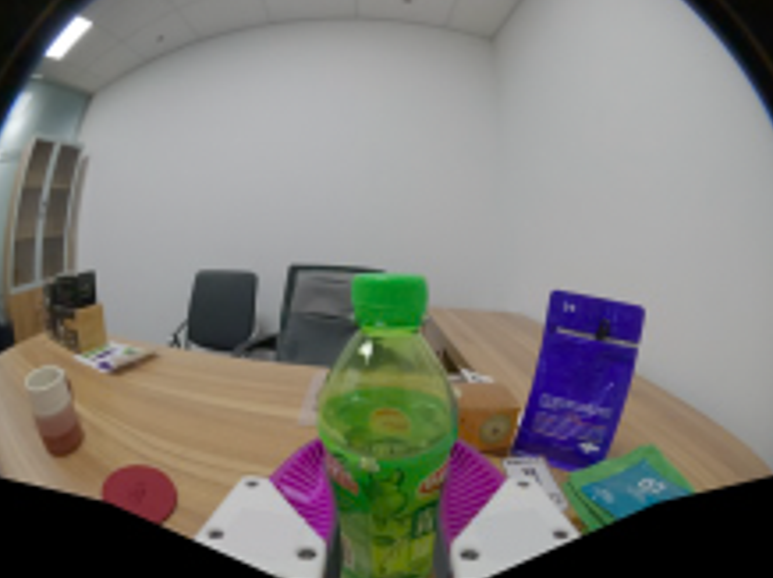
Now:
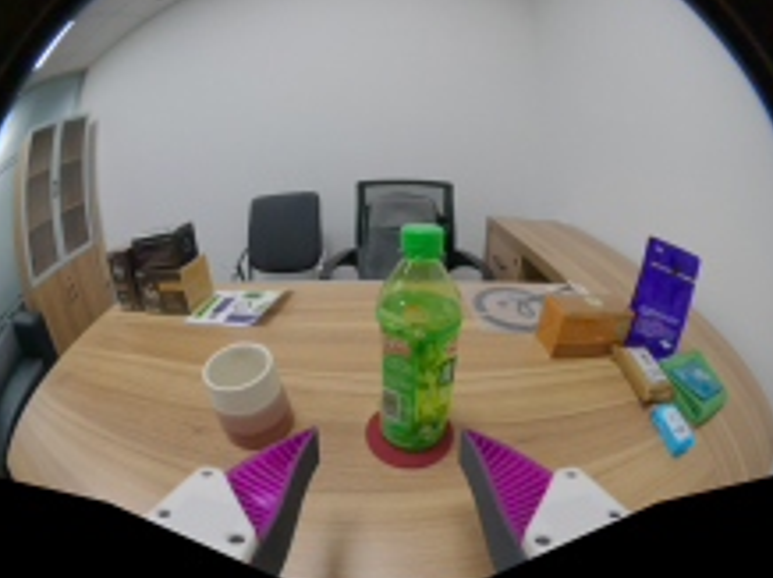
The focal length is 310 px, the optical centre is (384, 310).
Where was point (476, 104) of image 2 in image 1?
[427, 189]
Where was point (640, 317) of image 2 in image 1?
[539, 411]
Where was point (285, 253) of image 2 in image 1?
[218, 330]
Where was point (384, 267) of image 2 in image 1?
[301, 352]
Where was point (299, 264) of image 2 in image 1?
[230, 342]
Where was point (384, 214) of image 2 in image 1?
[305, 299]
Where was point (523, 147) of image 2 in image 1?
[474, 234]
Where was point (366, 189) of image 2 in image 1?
[298, 273]
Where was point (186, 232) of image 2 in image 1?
[88, 278]
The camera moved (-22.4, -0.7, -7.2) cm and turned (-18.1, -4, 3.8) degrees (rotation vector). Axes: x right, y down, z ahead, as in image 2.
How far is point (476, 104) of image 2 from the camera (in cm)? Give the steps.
Match in image 1: (427, 189)
Lens distortion: too large to triangulate
Estimated depth ≈ 131.4 cm
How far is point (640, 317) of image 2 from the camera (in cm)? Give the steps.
Match in image 1: (539, 411)
Lens distortion: too large to triangulate
Estimated depth ≈ 38.0 cm
